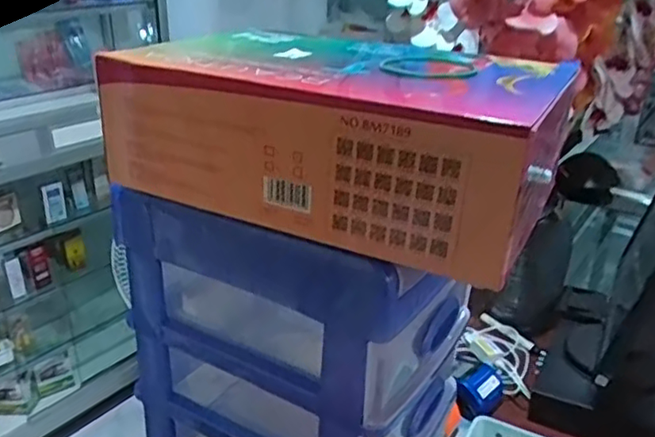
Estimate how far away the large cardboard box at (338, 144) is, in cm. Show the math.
Edges: (101, 129), (554, 177)
Physical size ~ 23.4 cm
Size in pixels = sqrt((554 - 101)**2 + (177 - 129)**2) = 456 px
Focal length ~ 620 px
Distance from the camera = focal length * physical size / size in pixels = 620 * 23.4 / 456 = 31.8 cm
